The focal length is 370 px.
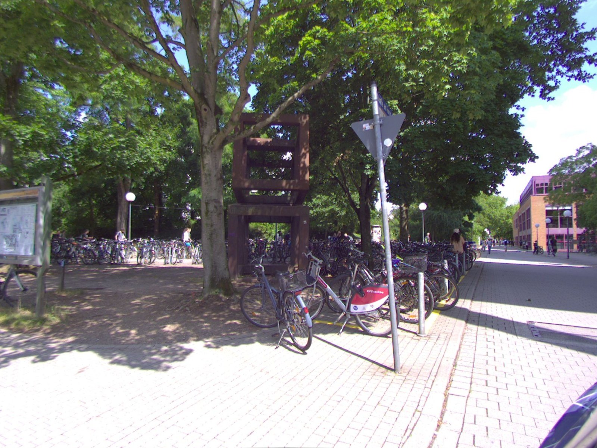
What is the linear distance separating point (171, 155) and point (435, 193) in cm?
1053

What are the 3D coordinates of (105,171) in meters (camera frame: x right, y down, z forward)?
(-6.99, -1.81, 13.16)

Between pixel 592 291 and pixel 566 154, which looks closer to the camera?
pixel 592 291

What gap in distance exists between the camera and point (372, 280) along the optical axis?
326 inches

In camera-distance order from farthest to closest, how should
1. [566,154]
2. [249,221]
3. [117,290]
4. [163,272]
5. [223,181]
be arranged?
[566,154], [249,221], [163,272], [117,290], [223,181]

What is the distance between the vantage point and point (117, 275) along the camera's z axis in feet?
41.5

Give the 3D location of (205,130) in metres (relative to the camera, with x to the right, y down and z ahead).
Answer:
(-1.68, -1.60, 6.56)

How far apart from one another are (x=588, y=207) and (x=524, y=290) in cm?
4143

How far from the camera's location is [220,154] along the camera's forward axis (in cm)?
670

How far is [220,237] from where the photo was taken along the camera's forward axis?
6.98 meters

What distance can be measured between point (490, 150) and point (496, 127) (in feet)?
3.16

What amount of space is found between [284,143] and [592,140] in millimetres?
51825

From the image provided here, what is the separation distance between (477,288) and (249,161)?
916 cm

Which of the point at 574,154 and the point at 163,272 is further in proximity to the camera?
the point at 574,154

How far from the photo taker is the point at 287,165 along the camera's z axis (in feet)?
48.9

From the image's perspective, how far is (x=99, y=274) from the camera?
508 inches

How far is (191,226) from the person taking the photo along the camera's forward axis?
41.6m

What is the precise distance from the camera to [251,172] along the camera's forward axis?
53.7 feet

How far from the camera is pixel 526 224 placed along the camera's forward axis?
3179 inches

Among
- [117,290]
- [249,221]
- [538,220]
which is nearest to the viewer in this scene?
[117,290]

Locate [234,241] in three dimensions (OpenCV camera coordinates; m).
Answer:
(-1.75, 0.45, 9.97)

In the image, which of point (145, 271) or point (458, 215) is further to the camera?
point (458, 215)

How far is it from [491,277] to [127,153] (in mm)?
12810
